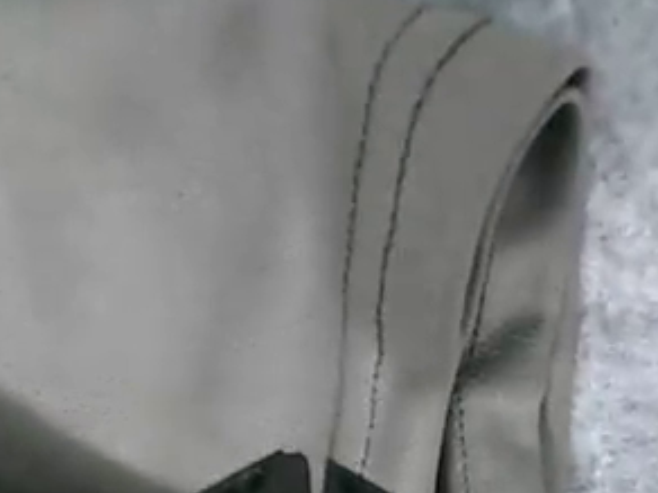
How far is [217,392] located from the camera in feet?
0.493

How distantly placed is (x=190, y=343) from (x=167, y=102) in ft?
0.114

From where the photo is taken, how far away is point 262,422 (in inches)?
5.95

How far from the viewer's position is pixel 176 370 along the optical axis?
150mm

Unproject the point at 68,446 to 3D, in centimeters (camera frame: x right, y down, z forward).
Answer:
(-4.1, 3.2, 16.0)

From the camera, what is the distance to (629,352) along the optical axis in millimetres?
154

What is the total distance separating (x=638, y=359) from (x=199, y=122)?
0.076m

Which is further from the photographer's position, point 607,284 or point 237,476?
point 607,284

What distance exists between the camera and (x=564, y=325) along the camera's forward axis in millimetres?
145

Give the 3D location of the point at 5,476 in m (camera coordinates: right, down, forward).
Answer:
(-0.051, 0.036, 0.160)

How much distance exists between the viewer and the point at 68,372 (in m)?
0.153

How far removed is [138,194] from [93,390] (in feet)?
0.109

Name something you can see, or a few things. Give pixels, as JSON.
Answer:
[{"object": "sleeve cuff", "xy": [469, 230]}]

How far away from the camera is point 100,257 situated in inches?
5.62

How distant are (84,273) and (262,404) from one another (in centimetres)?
3.2

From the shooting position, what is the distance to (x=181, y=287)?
144 mm

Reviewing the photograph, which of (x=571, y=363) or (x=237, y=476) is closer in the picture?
(x=237, y=476)
